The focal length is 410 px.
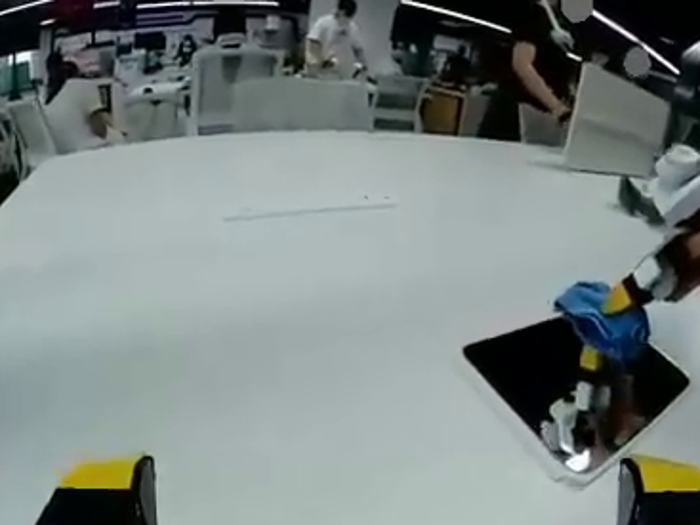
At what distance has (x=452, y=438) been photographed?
0.893 feet

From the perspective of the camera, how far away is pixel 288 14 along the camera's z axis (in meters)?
4.403

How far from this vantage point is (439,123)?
4.198m

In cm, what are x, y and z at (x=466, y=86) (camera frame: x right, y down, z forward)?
(125.4, -199.2, 409.7)

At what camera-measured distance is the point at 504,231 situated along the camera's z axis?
0.642m

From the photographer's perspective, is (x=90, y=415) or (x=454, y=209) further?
(x=454, y=209)

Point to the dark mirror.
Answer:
(576, 388)

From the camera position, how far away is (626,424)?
271 millimetres

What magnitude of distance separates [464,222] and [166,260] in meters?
0.466

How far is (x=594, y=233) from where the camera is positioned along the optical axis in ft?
2.277

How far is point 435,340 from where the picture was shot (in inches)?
14.78

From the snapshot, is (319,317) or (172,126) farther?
(172,126)

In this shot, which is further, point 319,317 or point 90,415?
point 319,317

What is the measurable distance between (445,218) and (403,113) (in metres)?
3.338

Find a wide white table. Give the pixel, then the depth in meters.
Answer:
(271, 344), 0.356 meters

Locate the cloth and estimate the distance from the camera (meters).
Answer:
(596, 317), 0.367 meters

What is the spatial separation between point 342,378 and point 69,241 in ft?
1.611

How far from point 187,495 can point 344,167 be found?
2.537 feet

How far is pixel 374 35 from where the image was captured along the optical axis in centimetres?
421.7

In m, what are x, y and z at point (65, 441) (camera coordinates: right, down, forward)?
(-0.224, 0.129, 0.231)
